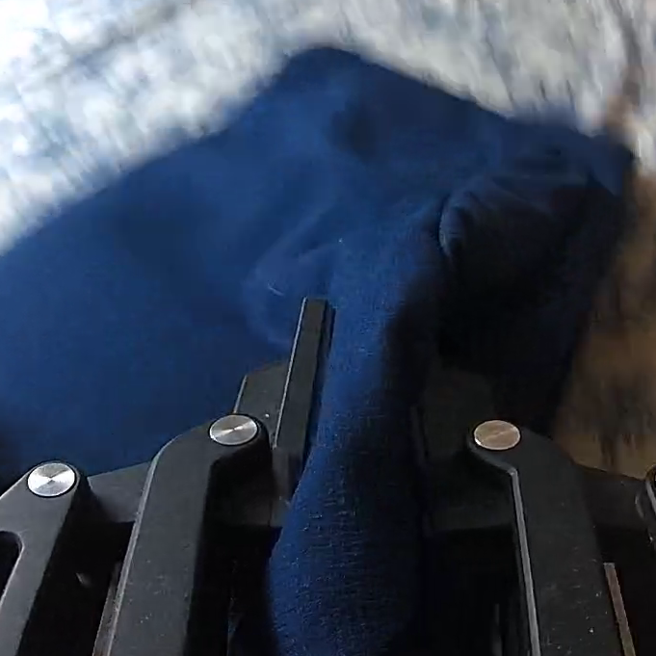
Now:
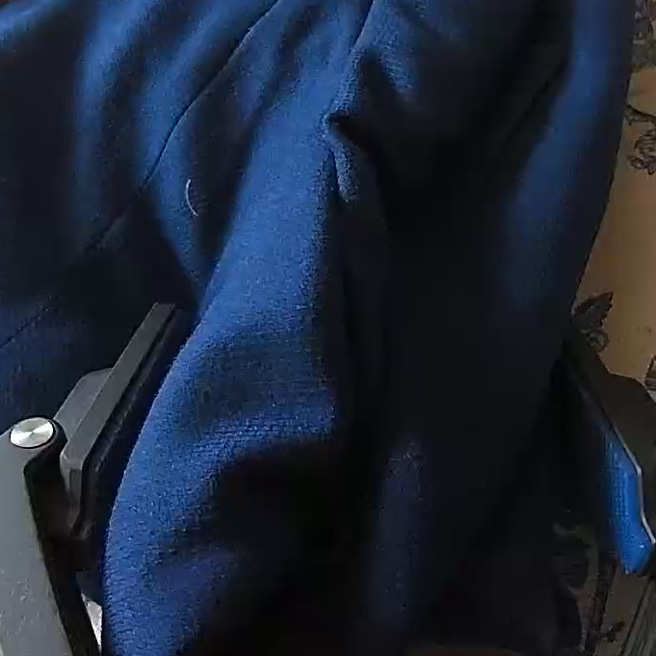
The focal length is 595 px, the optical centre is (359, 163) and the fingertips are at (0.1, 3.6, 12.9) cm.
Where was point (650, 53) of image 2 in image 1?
[613, 324]
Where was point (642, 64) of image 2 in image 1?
[604, 334]
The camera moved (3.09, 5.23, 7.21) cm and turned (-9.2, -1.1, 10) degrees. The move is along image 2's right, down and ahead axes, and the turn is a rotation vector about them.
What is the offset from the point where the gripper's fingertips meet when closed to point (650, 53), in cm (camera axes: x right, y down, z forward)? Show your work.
In image 1: (613, 324)
Lens distortion: too large to triangulate
Depth ≈ 19.5 cm
Right of the camera ≈ 10.6 cm
Down from the camera ≈ -4.0 cm
From the fingertips = (right, down, depth) - fingertips = (10.6, -4.0, 19.5) - (0.1, 3.6, 12.9) = (10.5, -7.6, 6.6) cm
Between the fingers? no
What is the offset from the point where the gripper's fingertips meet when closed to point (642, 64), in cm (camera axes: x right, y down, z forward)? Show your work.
In image 1: (604, 334)
Lens distortion: too large to triangulate
Depth ≈ 18.9 cm
Right of the camera ≈ 9.9 cm
Down from the camera ≈ -3.5 cm
From the fingertips = (right, down, depth) - fingertips = (9.9, -3.5, 18.9) - (0.1, 3.6, 12.9) = (9.8, -7.1, 6.0) cm
Between the fingers? no
